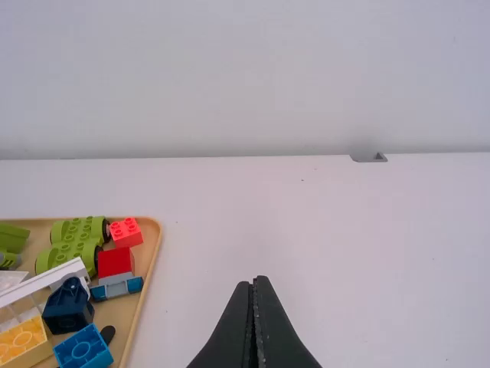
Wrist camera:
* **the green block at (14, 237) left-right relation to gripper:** Left.
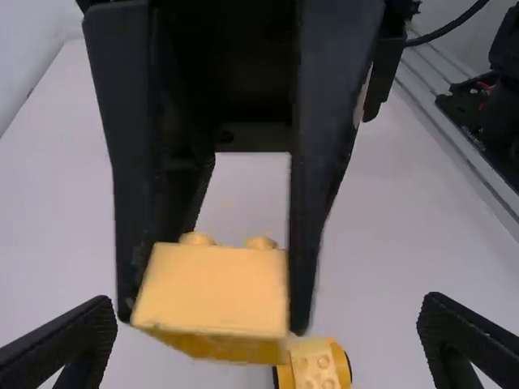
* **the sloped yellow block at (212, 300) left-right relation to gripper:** Left.
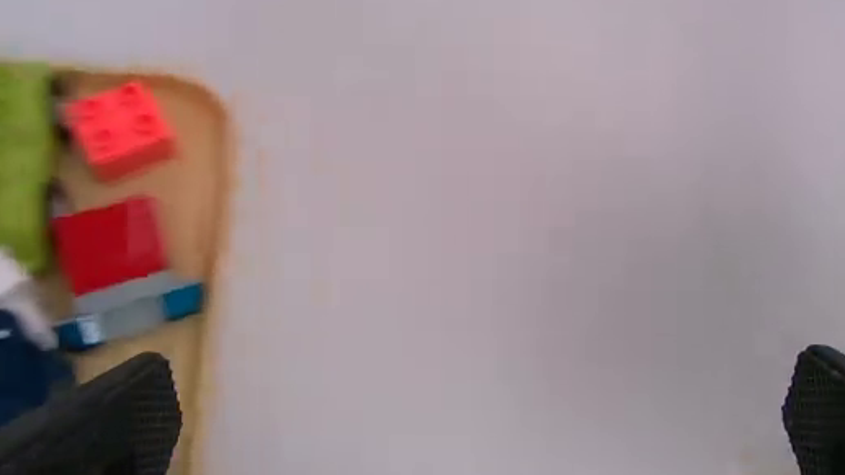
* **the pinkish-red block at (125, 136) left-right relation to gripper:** Left.
